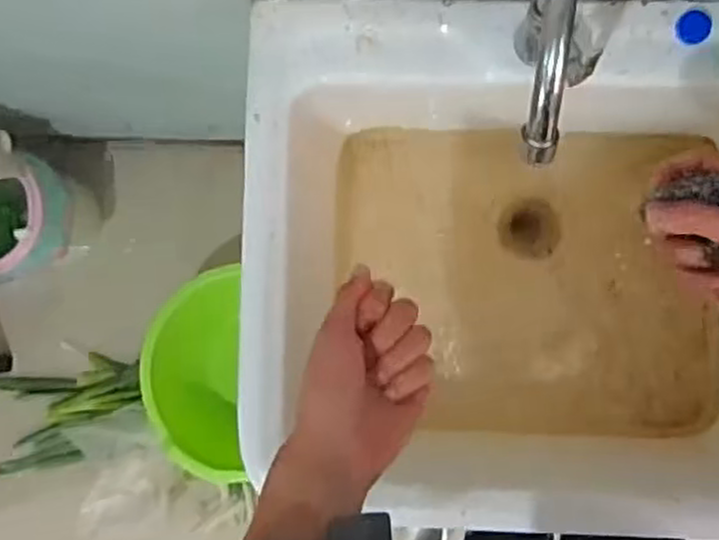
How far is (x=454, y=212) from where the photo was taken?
2.793 ft

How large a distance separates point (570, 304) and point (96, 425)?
3.652 ft

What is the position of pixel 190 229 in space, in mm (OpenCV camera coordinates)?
(-378, -93, 1732)

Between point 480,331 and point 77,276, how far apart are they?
43.74 inches

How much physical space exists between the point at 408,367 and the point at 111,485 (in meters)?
1.252

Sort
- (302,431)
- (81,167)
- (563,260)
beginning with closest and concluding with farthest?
(302,431) → (563,260) → (81,167)

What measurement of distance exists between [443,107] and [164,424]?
0.898 m

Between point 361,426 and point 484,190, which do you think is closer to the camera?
point 361,426

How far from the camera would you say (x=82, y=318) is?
1711 mm

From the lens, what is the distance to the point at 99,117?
5.095 ft

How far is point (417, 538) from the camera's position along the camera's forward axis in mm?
1356

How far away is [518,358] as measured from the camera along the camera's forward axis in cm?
86.1

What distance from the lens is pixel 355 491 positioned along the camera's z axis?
18.43 inches

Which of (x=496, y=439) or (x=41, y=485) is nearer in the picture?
(x=496, y=439)

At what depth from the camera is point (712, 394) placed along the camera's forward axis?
0.789m

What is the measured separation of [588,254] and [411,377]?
16.10 inches

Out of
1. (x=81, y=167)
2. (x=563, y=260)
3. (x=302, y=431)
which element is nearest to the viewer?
(x=302, y=431)

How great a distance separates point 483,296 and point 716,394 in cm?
28.1

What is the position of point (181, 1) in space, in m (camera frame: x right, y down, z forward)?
(-0.349, -0.533, 1.505)

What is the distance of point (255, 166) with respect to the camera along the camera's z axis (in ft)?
2.359

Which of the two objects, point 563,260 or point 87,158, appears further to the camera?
point 87,158

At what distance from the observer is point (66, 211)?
144.7cm

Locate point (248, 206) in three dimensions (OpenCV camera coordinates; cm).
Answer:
(-10.4, -6.0, 71.8)
